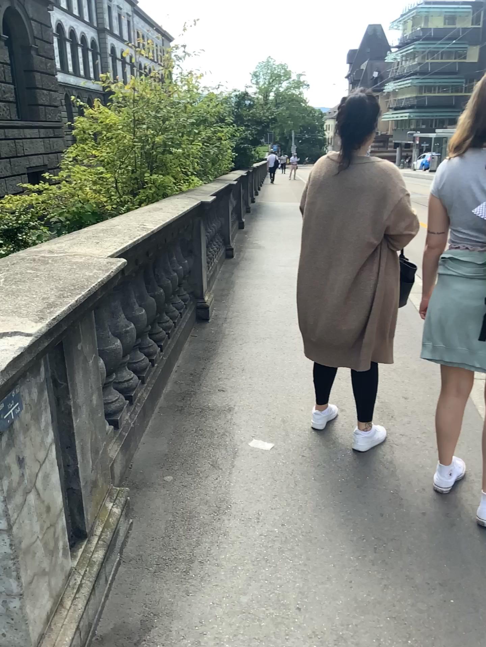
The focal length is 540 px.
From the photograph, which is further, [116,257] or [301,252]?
[301,252]

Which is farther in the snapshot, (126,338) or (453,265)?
(126,338)

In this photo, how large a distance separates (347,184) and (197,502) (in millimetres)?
1511

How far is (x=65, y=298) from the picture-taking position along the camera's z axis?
1.36 metres

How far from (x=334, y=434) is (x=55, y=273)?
1769mm

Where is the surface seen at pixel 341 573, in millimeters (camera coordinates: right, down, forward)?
(352, 909, 1899)

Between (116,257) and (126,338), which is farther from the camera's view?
(126,338)

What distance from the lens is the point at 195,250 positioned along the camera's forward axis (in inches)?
191

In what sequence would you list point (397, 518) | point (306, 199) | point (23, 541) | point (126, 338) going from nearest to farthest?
point (23, 541), point (397, 518), point (306, 199), point (126, 338)

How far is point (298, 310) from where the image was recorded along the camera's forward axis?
2590mm

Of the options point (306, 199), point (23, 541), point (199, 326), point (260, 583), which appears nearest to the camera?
point (23, 541)

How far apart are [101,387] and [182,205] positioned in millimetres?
1923

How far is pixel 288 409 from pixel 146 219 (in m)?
1.33

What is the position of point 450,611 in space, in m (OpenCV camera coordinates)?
(0.67, 0.95, 1.74)

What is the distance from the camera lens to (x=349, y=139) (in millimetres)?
2312

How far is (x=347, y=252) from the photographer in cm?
237

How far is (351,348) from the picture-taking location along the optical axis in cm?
257

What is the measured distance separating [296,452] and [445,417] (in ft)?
2.37

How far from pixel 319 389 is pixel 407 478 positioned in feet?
1.90

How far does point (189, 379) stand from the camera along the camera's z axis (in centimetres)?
350

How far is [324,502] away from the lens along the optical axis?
2277mm

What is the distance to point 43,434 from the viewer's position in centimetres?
146

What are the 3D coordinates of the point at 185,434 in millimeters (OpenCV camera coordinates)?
(-298, 618, 2807)
